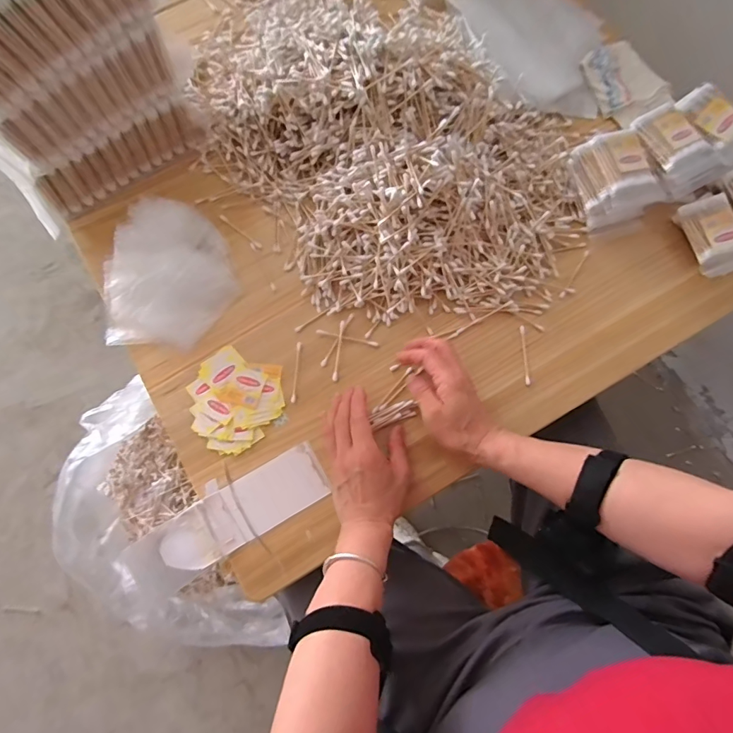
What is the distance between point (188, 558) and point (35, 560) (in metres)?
0.778

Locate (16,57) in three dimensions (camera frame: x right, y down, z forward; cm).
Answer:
(-30.3, -26.6, 41.2)

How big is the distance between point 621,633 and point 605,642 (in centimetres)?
1.7

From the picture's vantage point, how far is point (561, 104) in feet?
1.831

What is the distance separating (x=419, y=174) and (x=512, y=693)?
0.485 m

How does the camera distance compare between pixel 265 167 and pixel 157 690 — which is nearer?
pixel 265 167

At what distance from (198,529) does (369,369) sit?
0.805 ft

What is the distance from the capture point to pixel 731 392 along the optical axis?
0.738m

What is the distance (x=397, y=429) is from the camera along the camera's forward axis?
0.464m

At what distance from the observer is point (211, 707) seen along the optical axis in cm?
86.6

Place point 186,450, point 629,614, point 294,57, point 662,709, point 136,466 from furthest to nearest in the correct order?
1. point 136,466
2. point 294,57
3. point 186,450
4. point 629,614
5. point 662,709

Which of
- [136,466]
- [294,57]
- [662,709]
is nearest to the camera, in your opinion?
[662,709]

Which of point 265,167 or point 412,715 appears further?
point 265,167

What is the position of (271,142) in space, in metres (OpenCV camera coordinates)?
(-0.115, -0.270, 0.564)

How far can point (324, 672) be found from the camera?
293 mm

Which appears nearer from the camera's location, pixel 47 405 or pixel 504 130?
pixel 504 130

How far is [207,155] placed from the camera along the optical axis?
1.893 ft

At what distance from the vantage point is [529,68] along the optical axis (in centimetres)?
54.8

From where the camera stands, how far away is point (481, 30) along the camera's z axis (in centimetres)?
55.6

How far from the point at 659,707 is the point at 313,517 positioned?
319mm

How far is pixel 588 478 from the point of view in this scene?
0.349 metres

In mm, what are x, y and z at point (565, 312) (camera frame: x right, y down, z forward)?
(219, -58, 490)

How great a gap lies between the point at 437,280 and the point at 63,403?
1035 mm
